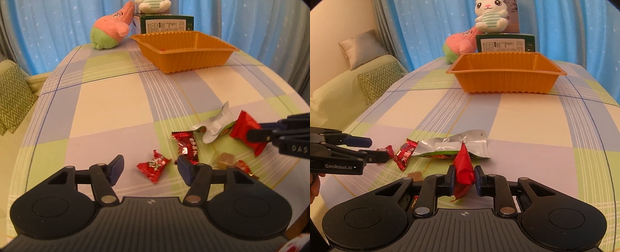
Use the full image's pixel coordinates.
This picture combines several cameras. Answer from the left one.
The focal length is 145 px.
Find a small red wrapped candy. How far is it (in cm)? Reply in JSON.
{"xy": [153, 168], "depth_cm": 16.8}
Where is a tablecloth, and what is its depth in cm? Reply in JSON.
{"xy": [108, 108], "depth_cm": 26.6}
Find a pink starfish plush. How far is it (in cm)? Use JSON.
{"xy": [111, 28], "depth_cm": 44.0}
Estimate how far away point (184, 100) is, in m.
0.278
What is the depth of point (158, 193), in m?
0.161
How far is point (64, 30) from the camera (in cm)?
71.0
